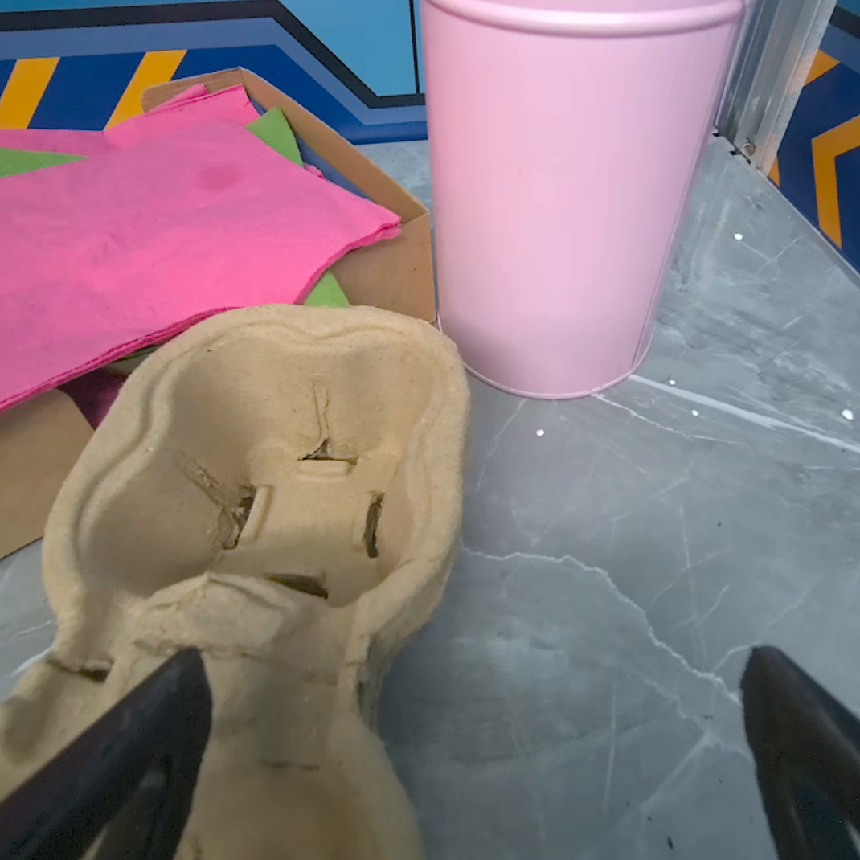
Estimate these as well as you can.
Question: Is the pulp carrier @ (264, 484) positioned to the left or right of the gripper in this frame? Reply in plain English.
Answer: In this image, the pulp carrier @ (264, 484) sits on the gripper's left.

Question: Robot, how far forward along the gripper's axis is the pulp carrier @ (264, 484) from your fingertips? Reply in plain English.
Answer: In the pointing direction, the distance still to close between the jaws and the pulp carrier @ (264, 484) is 88 millimetres.

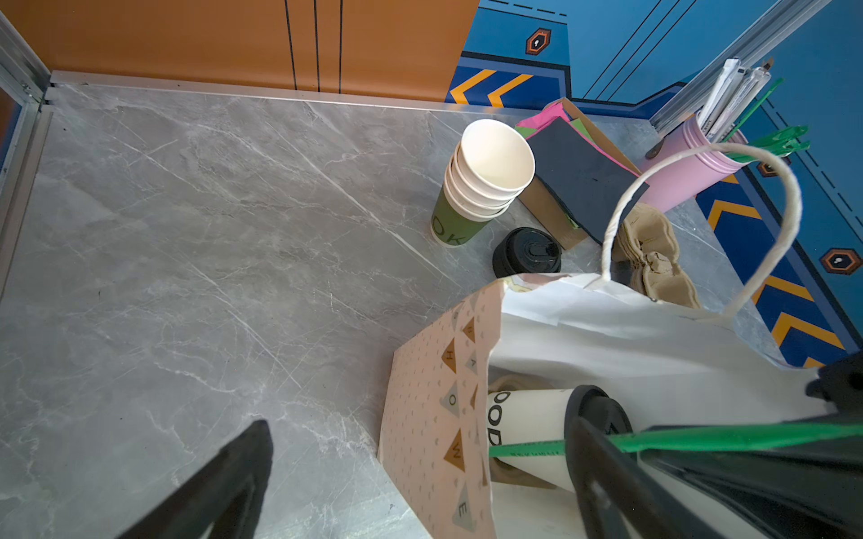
Question: Is the takeout coffee @ (527, 434) positioned to the left or right of the gripper in this frame? Reply in plain English.
Answer: In this image, the takeout coffee @ (527, 434) sits on the gripper's right.

Question: Robot, how far forward along the gripper's axis is the takeout coffee @ (527, 434) from your fingertips? Reply in plain English.
Answer: In the pointing direction, the distance still to close between the jaws and the takeout coffee @ (527, 434) is 120 millimetres.

